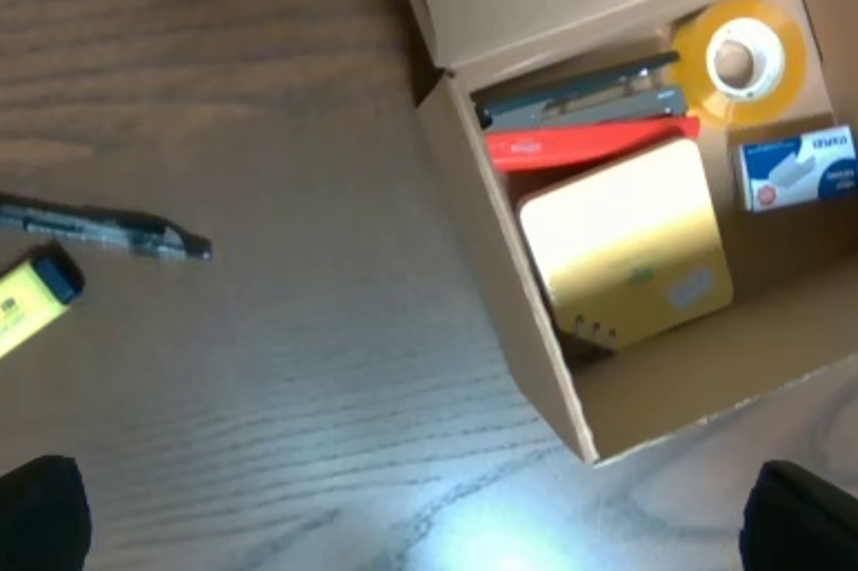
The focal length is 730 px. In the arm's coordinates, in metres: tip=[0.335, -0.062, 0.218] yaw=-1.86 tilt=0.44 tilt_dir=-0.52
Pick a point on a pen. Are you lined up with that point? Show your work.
Pen: at (141, 232)
Spot straight below the gripper: (352, 302)
Offset right in the picture ≈ -0.089 m
Offset up in the picture ≈ 0.031 m
Picture right, in the arm's axes = (cos(yaw), sin(yaw)) = (cos(-1.86), sin(-1.86)) = (-0.285, -0.958)
Picture up, in the arm's axes = (-sin(yaw), cos(yaw)) = (0.958, -0.285)
Move = offset right × picture right + offset up × picture up = -0.089 × (-0.285, -0.958) + 0.031 × (0.958, -0.285) = (0.055, 0.076) m
Goal = tip + move = (0.335, -0.062) + (0.055, 0.076) = (0.390, 0.014) m
Length of the move = √(0.055² + 0.076²) = 0.094 m
Lined up (within 0.02 m)? 0.094 ≥ 0.02, so no
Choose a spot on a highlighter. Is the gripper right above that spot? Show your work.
Highlighter: at (27, 298)
Spot straight below the gripper: (352, 302)
Offset right in the picture ≈ -0.134 m
Offset up in the picture ≈ 0.003 m
Picture right, in the arm's axes = (cos(yaw), sin(yaw)) = (cos(-1.86), sin(-1.86)) = (-0.285, -0.958)
Picture up, in the arm's axes = (-sin(yaw), cos(yaw)) = (0.958, -0.285)
Move = offset right × picture right + offset up × picture up = -0.134 × (-0.285, -0.958) + 0.003 × (0.958, -0.285) = (0.041, 0.128) m
Goal = tip + move = (0.335, -0.062) + (0.041, 0.128) = (0.376, 0.066) m
Length of the move = √(0.041² + 0.128²) = 0.134 m
Lined up (within 0.02 m)? 0.134 ≥ 0.02, so no
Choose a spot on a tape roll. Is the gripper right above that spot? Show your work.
Tape roll: at (743, 41)
Spot straight below the gripper: (352, 302)
Offset right in the picture ≈ 0.168 m
Offset up in the picture ≈ 0.116 m
Picture right, in the arm's axes = (cos(yaw), sin(yaw)) = (cos(-1.86), sin(-1.86)) = (-0.285, -0.958)
Picture up, in the arm's axes = (-sin(yaw), cos(yaw)) = (0.958, -0.285)
Move = offset right × picture right + offset up × picture up = 0.168 × (-0.285, -0.958) + 0.116 × (0.958, -0.285) = (0.063, -0.194) m
Goal = tip + move = (0.335, -0.062) + (0.063, -0.194) = (0.398, -0.256) m
Length of the move = √(0.063² + (-0.194)²) = 0.204 m
Lined up (within 0.02 m)? 0.204 ≥ 0.02, so no
